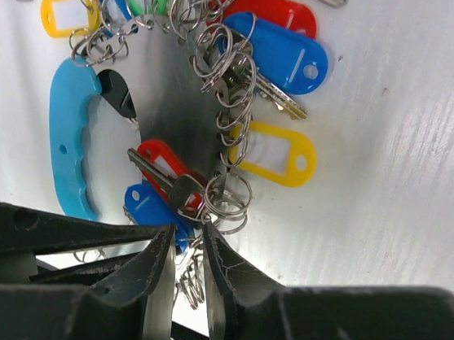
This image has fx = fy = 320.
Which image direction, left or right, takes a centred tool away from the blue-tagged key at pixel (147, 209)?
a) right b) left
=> a) right
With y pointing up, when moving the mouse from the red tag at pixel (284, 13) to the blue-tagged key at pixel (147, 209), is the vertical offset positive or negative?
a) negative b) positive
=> a) negative
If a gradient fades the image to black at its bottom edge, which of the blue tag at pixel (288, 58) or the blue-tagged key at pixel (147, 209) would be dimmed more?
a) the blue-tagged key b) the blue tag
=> a) the blue-tagged key
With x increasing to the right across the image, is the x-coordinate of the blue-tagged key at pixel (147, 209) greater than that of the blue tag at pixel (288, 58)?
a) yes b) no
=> b) no
